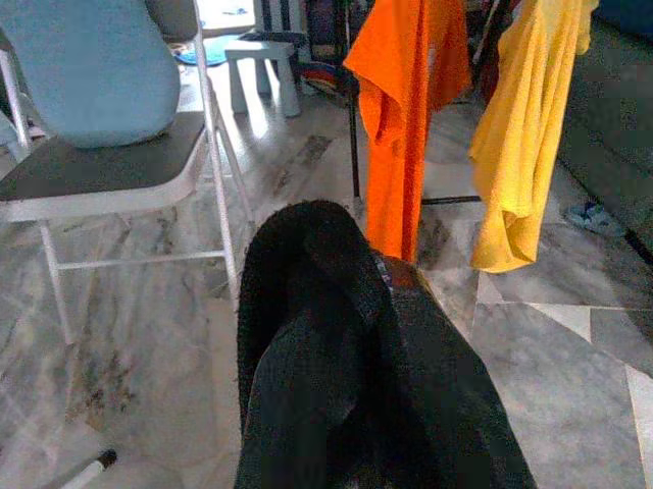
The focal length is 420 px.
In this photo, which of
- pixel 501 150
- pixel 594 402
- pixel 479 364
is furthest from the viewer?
pixel 594 402

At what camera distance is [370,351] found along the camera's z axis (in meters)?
0.07

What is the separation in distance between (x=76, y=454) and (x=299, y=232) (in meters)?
0.92

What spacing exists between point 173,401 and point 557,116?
831 millimetres

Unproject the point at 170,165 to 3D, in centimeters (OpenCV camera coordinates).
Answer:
(-28.1, -13.9, 73.5)

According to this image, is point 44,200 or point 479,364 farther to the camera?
point 44,200

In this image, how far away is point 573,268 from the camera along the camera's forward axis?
1.01m

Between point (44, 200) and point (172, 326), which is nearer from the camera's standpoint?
point (44, 200)

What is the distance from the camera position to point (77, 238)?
1.17 m

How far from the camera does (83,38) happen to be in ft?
2.43

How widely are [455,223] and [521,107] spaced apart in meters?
0.65

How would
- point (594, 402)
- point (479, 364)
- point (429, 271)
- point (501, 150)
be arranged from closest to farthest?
1. point (479, 364)
2. point (501, 150)
3. point (594, 402)
4. point (429, 271)

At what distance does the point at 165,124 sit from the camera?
2.671 ft

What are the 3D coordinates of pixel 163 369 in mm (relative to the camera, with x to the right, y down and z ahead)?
(-349, 263, 871)

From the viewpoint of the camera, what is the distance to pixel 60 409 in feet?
2.74

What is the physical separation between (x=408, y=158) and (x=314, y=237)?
1.906ft

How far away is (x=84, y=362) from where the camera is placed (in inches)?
35.69

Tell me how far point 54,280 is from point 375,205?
73.1 cm

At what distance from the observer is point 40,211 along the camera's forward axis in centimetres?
70.8

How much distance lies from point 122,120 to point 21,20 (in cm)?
22.2

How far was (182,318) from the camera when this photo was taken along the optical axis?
95.5 cm

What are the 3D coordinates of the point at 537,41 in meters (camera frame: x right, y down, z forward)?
(0.249, -0.244, 0.499)
